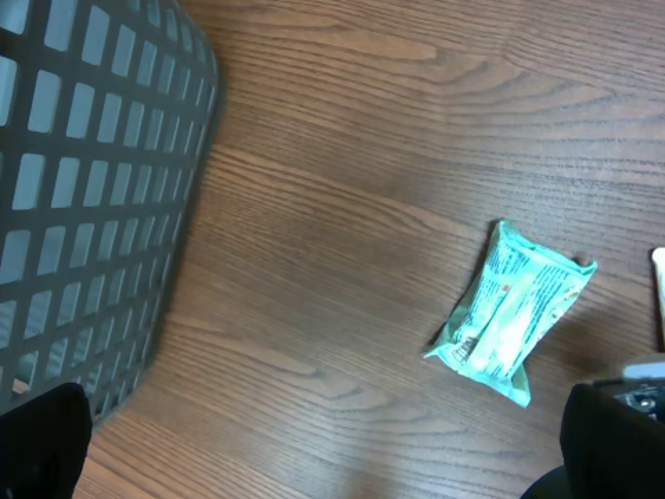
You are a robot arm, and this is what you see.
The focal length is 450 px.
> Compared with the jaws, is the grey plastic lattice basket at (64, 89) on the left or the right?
left
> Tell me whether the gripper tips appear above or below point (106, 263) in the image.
below
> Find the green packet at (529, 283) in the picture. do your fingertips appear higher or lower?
lower
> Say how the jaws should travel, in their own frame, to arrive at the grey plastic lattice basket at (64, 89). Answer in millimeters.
left 113 mm, then up 49 mm, then forward 141 mm
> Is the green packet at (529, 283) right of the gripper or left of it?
right
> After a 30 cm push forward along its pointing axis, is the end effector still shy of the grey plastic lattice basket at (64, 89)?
no
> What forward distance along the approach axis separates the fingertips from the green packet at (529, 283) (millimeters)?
about 223 mm
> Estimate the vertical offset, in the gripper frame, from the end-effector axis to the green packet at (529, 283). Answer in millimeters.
down 99 mm
